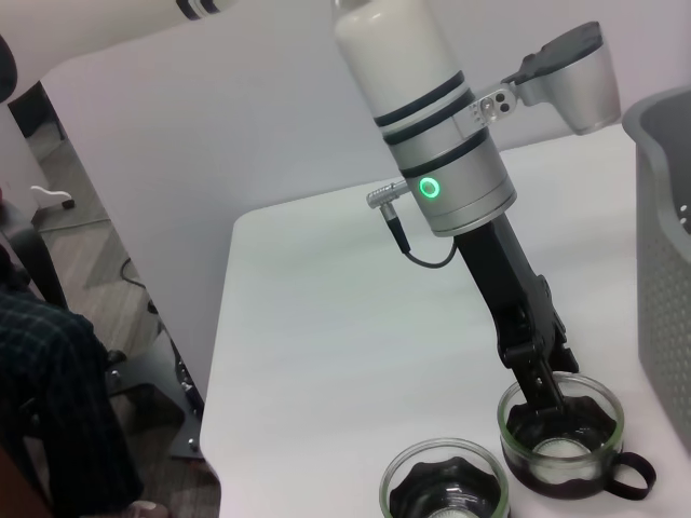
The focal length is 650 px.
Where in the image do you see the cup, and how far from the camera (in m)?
[560,431], 0.443 m

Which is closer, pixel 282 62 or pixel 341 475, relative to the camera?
pixel 341 475

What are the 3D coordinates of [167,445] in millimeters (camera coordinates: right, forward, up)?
(-466, 1667, -463)

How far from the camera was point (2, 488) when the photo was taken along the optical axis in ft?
3.231

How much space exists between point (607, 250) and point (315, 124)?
1.195 ft

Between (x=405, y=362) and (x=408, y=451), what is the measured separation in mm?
139

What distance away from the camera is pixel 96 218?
3.060m

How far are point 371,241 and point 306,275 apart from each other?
84mm

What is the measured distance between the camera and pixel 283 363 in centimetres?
58.0

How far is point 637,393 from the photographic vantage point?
0.465m

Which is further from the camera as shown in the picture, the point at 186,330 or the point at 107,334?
the point at 107,334

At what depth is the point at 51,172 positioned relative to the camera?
3711 mm

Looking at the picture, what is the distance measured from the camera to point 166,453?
5.396 ft

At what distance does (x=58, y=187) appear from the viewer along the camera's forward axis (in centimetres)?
349.1

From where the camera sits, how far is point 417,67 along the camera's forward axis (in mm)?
330

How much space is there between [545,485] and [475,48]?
50.7 cm

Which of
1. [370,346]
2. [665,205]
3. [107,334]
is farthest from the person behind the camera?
[107,334]

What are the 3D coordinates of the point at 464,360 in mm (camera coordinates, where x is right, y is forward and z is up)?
(91, 530, -80)
